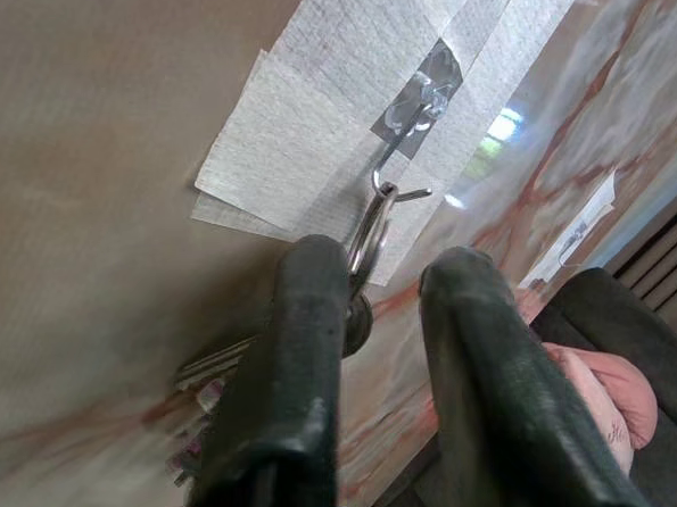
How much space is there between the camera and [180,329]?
0.333 ft

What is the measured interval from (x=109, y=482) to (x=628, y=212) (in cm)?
53.8

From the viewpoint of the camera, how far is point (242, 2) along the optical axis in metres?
0.066

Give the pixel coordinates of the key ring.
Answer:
[368,227]

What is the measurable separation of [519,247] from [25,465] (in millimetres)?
234

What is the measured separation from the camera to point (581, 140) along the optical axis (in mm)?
210

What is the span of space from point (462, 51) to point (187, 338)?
0.296 ft

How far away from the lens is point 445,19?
0.309ft

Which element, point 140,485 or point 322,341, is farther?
point 140,485

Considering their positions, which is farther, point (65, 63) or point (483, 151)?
point (483, 151)

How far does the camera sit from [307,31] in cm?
7.6

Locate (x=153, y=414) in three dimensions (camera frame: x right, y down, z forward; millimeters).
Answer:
(-46, 40, 116)

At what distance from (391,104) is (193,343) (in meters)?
0.070

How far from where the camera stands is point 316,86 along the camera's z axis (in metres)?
0.084

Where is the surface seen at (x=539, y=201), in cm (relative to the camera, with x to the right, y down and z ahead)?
(10.1, -2.6, 22.7)

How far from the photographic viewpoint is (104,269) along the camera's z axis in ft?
0.260

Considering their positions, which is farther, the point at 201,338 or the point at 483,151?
the point at 483,151

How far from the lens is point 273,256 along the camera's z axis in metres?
0.106
